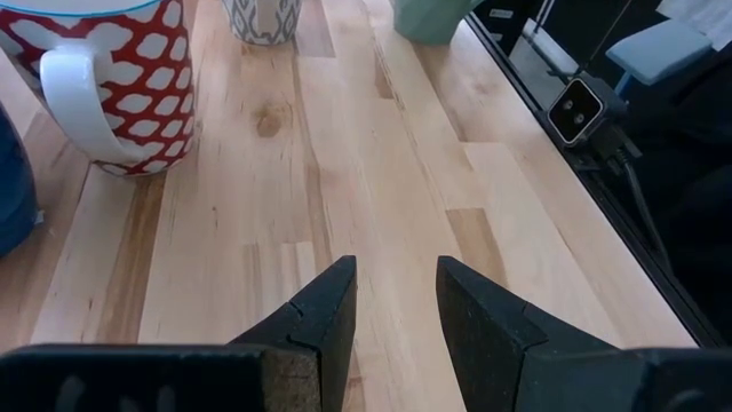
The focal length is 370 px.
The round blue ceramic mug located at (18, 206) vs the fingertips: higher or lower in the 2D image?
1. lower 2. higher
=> 2
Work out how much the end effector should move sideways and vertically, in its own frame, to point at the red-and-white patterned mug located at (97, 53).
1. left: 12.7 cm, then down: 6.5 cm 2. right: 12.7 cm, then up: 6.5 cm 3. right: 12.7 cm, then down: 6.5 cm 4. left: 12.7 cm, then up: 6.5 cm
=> 4
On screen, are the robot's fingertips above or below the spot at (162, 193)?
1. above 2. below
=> 2
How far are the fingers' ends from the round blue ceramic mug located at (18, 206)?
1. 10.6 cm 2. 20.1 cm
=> 2
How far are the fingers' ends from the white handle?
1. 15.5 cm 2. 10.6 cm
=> 1
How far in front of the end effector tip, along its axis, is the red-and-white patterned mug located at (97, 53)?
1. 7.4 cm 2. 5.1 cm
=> 1
